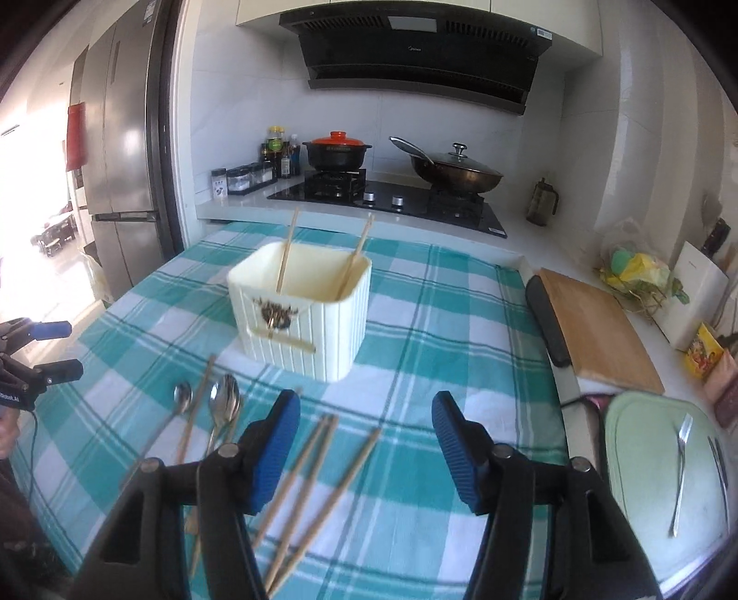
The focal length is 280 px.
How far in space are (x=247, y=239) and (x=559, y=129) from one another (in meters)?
1.265

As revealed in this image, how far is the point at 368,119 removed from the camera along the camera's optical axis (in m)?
1.007

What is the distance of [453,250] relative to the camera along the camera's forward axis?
681 millimetres

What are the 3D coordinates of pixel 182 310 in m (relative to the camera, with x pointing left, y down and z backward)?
(0.334, -0.016, -0.445)

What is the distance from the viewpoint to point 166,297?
0.474m

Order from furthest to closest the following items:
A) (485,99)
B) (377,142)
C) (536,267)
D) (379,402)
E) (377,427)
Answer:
(377,142), (485,99), (536,267), (379,402), (377,427)

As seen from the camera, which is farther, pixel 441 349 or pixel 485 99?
pixel 485 99

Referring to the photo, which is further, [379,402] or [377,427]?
[379,402]

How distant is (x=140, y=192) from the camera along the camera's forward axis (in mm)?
753

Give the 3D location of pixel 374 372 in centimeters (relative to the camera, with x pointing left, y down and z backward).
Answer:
(-1.3, 7.1, -37.8)

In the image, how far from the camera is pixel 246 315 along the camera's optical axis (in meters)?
0.326

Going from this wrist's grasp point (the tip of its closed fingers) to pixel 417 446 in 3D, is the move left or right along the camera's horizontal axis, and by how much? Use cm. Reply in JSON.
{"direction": "right", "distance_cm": 5.8}

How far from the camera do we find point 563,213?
0.783 meters

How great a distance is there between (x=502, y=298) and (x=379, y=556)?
1.734ft

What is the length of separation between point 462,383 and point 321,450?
20.8 centimetres

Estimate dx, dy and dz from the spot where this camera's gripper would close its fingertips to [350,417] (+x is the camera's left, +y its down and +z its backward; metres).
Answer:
(0.018, 0.078, -0.192)

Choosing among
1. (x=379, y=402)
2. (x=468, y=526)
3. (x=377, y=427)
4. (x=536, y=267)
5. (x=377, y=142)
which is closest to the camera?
(x=468, y=526)

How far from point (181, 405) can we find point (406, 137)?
3.987 ft

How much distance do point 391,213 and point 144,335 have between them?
676mm

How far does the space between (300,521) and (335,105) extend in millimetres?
1385

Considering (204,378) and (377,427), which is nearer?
(377,427)

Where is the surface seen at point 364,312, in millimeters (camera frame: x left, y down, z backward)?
(1, -10, -386)

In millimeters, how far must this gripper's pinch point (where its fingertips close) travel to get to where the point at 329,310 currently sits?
168

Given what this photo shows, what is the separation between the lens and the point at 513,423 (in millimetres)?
315

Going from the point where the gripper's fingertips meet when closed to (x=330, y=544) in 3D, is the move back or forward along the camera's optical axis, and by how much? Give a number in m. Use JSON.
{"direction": "forward", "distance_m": 0.071}

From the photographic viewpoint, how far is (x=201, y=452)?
25.7 centimetres

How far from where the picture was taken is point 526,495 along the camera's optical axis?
54 mm
